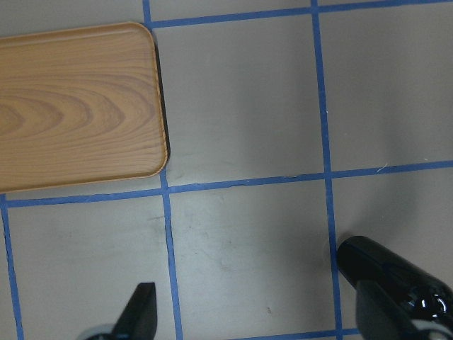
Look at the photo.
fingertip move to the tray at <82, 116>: Left: 0.226 m, up: 0.103 m, forward: 0.331 m
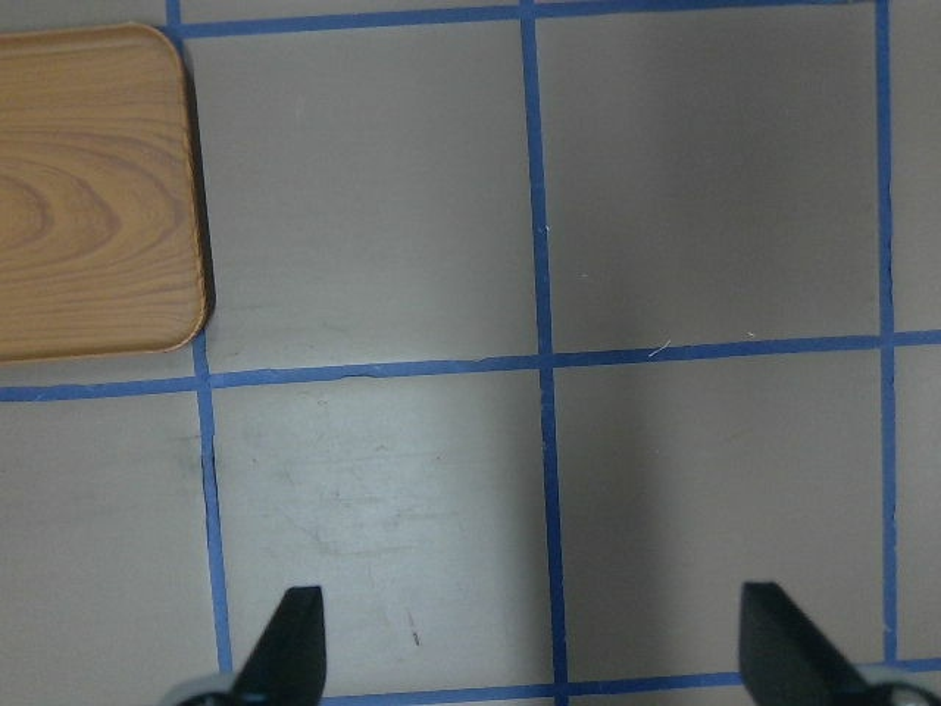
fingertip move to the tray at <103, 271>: Left: 0.270 m, up: 0.082 m, forward: 0.322 m
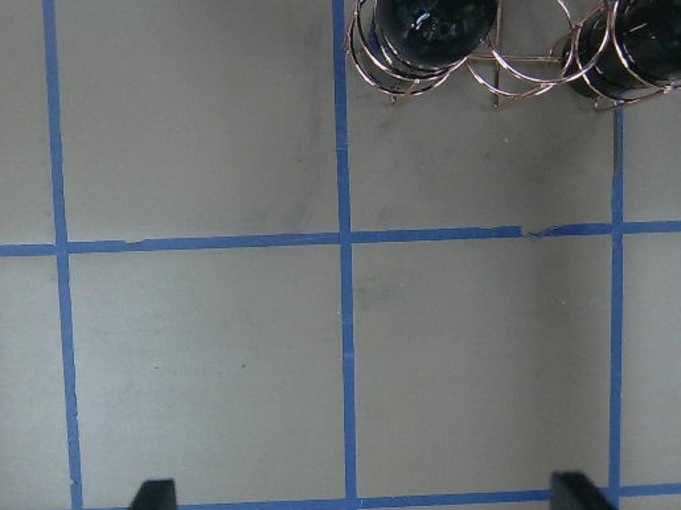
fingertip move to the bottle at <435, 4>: Right: 0.055 m, up: 0.184 m, forward: 0.194 m
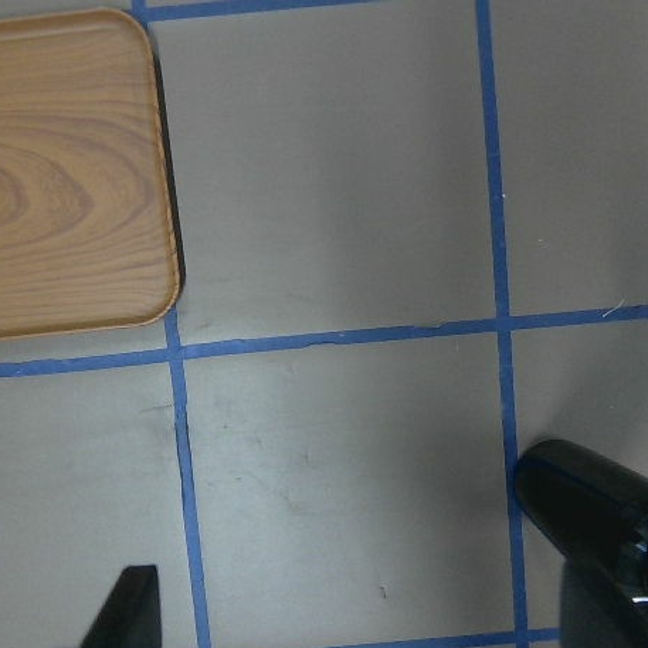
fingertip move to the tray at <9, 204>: Left: 0.225 m, up: 0.123 m, forward: 0.326 m
